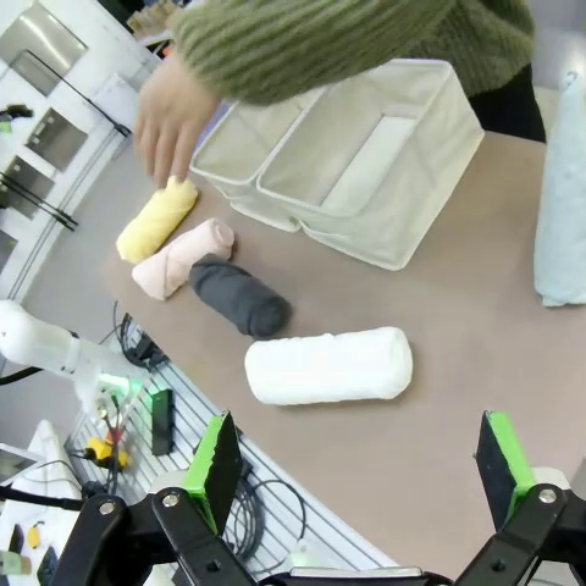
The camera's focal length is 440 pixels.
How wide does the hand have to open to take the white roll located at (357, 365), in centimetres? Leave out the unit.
8.1
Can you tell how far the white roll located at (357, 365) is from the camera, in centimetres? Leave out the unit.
51.2
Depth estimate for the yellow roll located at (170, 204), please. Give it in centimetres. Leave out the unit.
90.2
